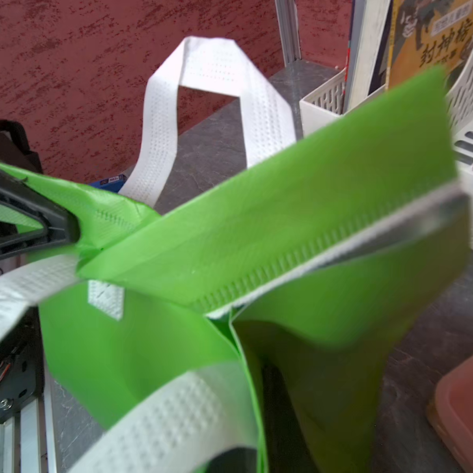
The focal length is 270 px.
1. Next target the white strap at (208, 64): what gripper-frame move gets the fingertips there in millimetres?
34 to the left, 100 up, 112 forward
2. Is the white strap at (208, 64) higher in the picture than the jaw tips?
yes
